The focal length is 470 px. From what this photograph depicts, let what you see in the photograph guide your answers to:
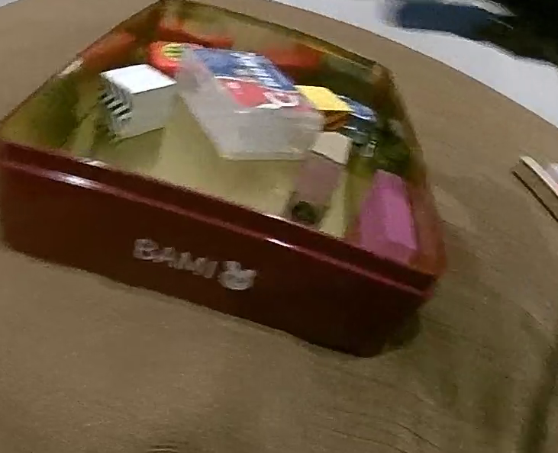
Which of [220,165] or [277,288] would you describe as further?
[220,165]

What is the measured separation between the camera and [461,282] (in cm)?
25.7

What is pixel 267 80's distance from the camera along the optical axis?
27.3 cm

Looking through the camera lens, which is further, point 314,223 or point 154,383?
point 314,223

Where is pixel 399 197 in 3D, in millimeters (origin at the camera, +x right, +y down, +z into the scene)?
(58, -16, 226)

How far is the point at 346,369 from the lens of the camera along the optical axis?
0.18 meters

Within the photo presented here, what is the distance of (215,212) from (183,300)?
0.151ft

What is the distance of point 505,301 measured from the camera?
261 millimetres

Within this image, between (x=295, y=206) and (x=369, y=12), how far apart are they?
0.51 m

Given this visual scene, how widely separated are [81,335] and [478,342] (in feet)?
0.62

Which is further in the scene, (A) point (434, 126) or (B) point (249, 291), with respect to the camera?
(A) point (434, 126)

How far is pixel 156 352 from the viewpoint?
0.16 meters

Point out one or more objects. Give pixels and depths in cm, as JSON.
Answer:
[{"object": "cloth", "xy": [60, 406], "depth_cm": 13.8}]

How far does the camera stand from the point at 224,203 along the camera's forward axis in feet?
0.49

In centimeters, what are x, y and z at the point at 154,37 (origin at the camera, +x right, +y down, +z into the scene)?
(-8.6, -14.7, 33.1)

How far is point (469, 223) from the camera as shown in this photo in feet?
1.03

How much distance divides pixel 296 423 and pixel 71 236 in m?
0.11

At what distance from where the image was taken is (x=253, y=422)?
155 millimetres
